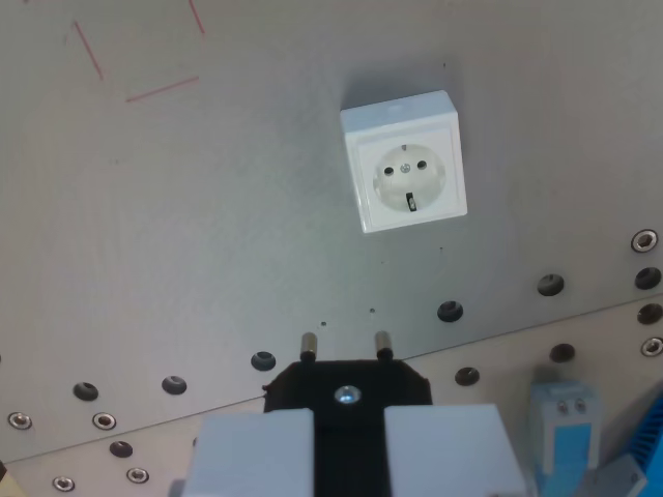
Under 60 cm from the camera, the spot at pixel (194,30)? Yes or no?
Yes

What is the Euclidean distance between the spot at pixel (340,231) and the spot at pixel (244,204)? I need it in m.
0.064 m

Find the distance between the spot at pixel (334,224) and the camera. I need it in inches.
16.1 in

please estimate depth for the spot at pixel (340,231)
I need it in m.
0.412 m

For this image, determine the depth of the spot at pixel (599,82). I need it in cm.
37.3 cm

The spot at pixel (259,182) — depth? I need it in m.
0.396 m

